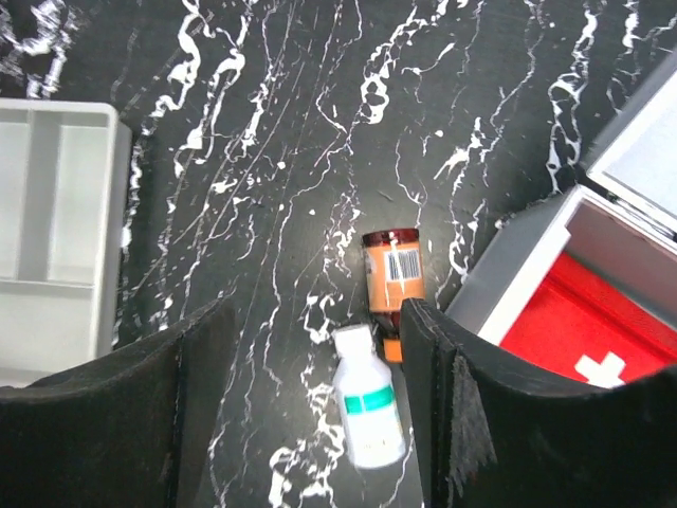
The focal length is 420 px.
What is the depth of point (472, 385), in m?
0.077
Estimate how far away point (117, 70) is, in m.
0.368
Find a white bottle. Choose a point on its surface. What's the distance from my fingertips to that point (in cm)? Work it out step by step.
Where the fingertips would meet: at (316, 304), depth ~ 14.9 cm
White bottle: at (363, 380), depth ~ 30.3 cm
Forward = object depth - fingertip depth = 30.3 - 14.9 = 15.4 cm
Right of the fingertips ~ 2.6 cm
Down from the fingertips ~ 7.3 cm
Straight-line distance = sqrt(forward**2 + right**2 + down**2) = sqrt(15.4**2 + 2.6**2 + 7.3**2) = 17.2 cm
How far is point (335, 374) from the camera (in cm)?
32.1
